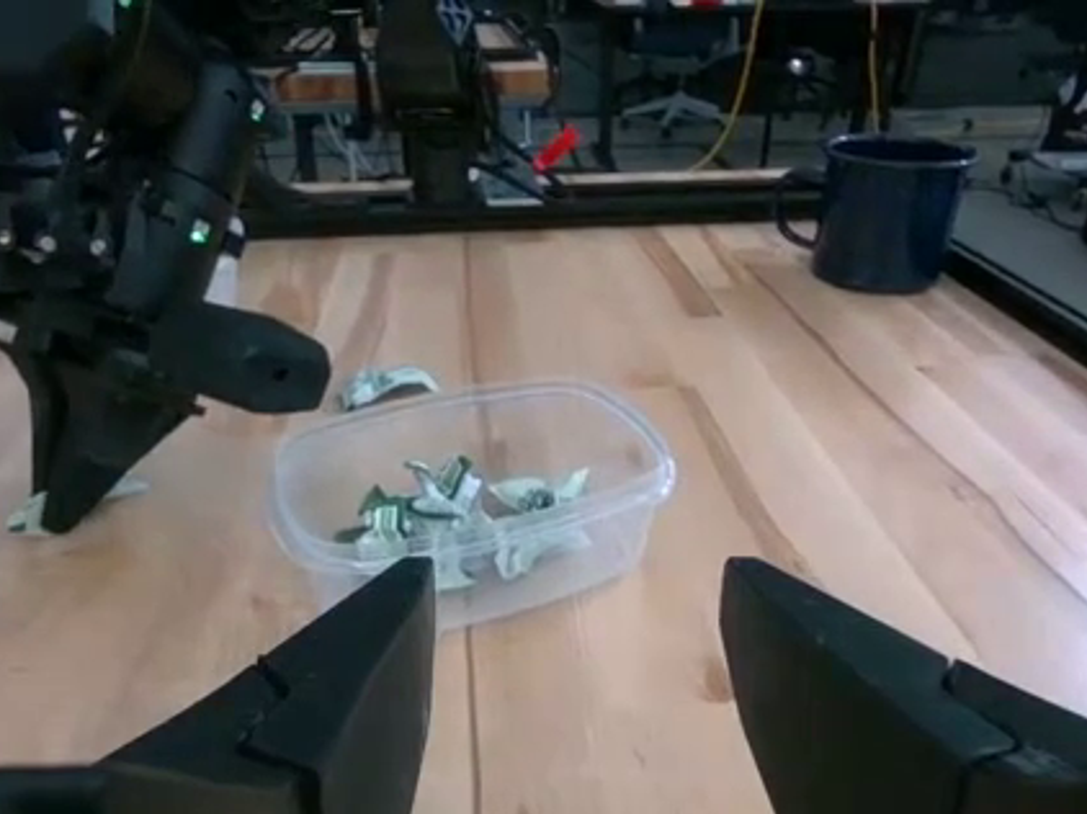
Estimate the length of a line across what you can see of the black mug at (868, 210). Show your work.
Actual size ≈ 11.1 cm
Edges: (852, 290), (883, 138)
Size in the image = √((883 − 852)² + (290 − 138)²) = 155 px
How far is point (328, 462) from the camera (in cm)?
33.9
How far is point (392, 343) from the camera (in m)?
0.514
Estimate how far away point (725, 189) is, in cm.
73.5
